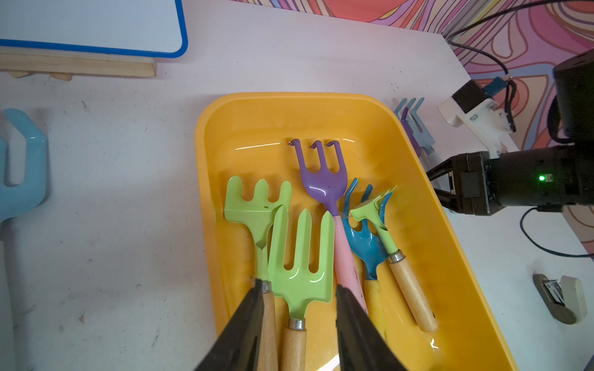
The straight-line distance between the point at (497, 138) and the green rake seen at (301, 256) is 266 millimeters.
In camera coordinates, the point at (497, 138) has a depth of 247 millimeters.
The camera is separated from the point at (160, 109) by 249 millimeters.
Of the point at (307, 141) and the point at (183, 221), the one farther from the camera is the point at (307, 141).
The additional distance from the camera to the point at (335, 44), beyond the point at (85, 155), is 215 millimeters.
The image puts the green rake seen at (301, 256) at a depth of 232 millimeters.
